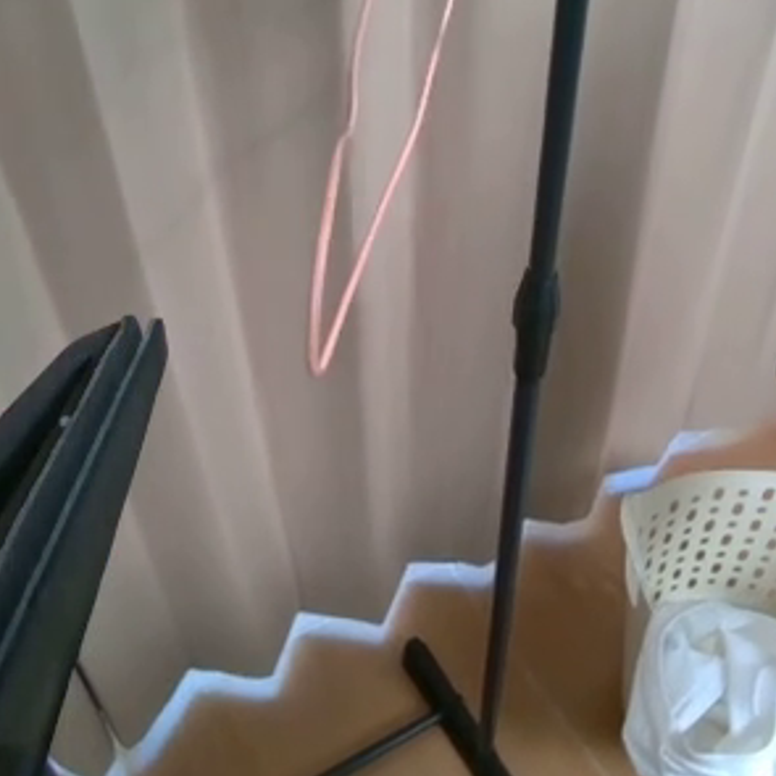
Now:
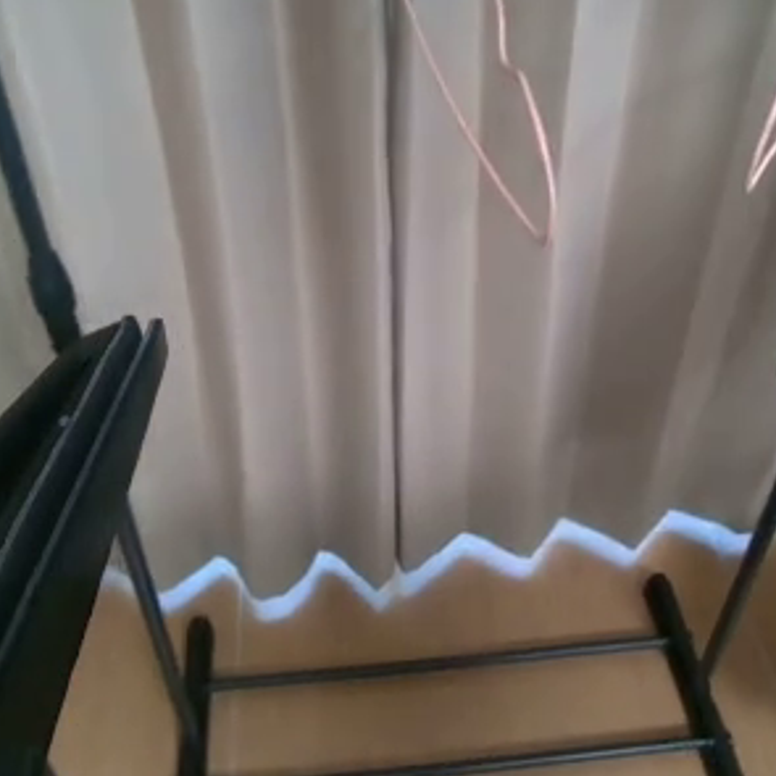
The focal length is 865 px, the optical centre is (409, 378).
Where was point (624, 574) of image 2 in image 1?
[379, 654]
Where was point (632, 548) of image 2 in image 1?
[380, 621]
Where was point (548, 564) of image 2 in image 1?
[295, 671]
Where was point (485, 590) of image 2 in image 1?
[233, 728]
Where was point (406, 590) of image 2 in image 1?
[142, 764]
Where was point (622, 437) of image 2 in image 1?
[332, 520]
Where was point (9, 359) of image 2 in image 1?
out of view
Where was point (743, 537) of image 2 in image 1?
[488, 567]
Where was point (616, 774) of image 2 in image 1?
out of view
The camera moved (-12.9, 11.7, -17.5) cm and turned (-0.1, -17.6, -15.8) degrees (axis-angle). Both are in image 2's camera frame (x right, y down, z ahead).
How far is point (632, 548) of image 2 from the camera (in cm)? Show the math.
Match in image 1: (380, 621)
Lens distortion: small
Corrected for the turn = (380, 621) rotated by (0.1, 17.6, 15.8) degrees = (580, 645)
Parallax in y = 645 - 548 = 97 px
Pixels from centre = 645 - 378 = 267 px
Depth = (focal length · move down - pixels from centre · move ahead) / parallax = (865 · 11.7 - 267 · (-17.5)) / 97 = (10120.5 - (-4672.5)) / 97 = 14793 / 97 = 152.5 cm
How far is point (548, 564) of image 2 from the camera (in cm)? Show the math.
Match in image 1: (295, 671)
Lens distortion: small
Corrected for the turn = (295, 671) rotated by (0.1, 17.6, 15.8) degrees = (484, 662)
Parallax in y = 662 - 564 = 98 px
Pixels from centre = 662 - 378 = 284 px
Depth = (focal length · move down - pixels from centre · move ahead) / parallax = (865 · 11.7 - 284 · (-17.5)) / 98 = (10120.5 - (-4970)) / 98 = 15090.5 / 98 = 154.0 cm
